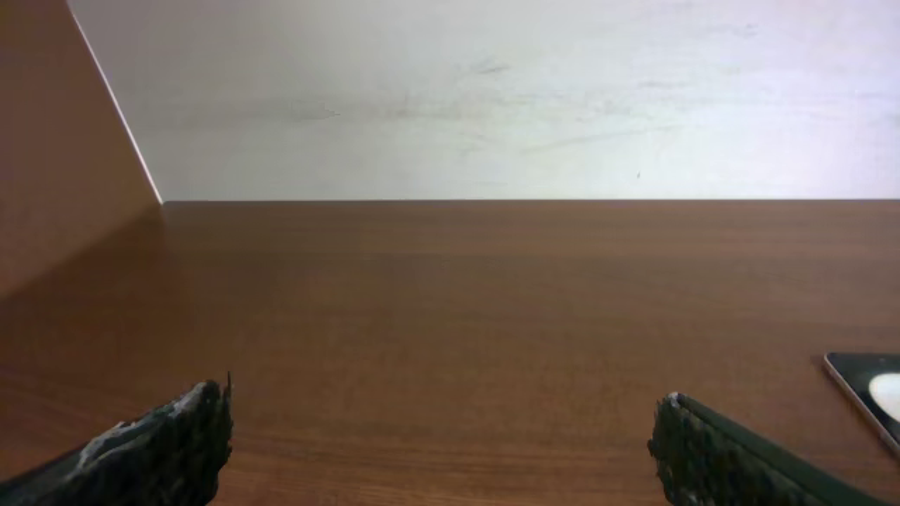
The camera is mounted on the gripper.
How far are you from the phone at pixel 864,373? Measure from the fingertips.

About 36.5 centimeters

